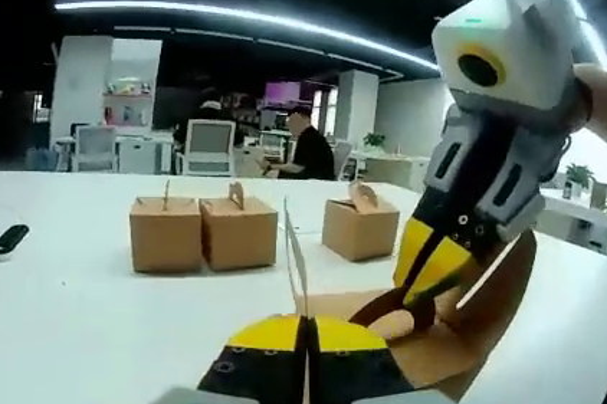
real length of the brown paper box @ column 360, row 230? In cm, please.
approx. 13.6 centimetres
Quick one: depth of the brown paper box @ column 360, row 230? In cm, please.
approx. 47.5 centimetres
